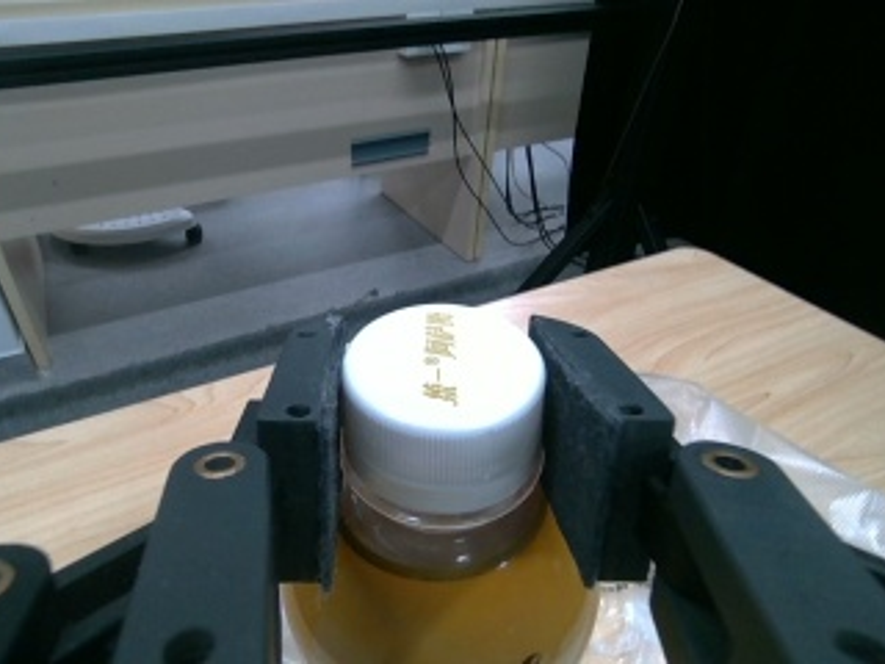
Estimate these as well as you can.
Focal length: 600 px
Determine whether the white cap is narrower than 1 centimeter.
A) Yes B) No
B)
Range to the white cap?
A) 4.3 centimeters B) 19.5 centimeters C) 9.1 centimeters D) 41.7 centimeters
C)
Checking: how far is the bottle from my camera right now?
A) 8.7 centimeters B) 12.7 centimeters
A)
